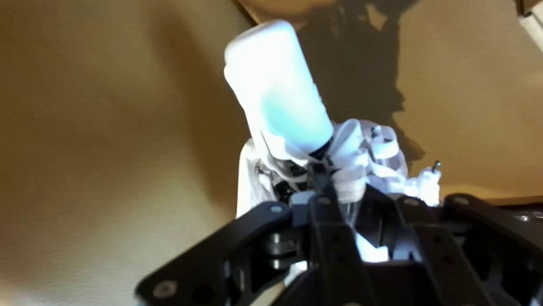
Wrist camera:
what is distance of the umbrella at 298,121 to the camera
No need to be exact. Say it as you would aloud.
Answer:
fifteen centimetres
How far is the spot at pixel 222,118 to the umbrella at 298,121? No need to be exact. Say it as you would aloud.
Answer:
eleven centimetres
At what distance from the camera does the spot at pixel 75,284 appear? No need to be exact. Say it as you would aloud.
Answer:
sixteen centimetres
Of the spot at pixel 121,169 and the spot at pixel 308,177, which is a longer way from the camera?
Answer:
the spot at pixel 121,169
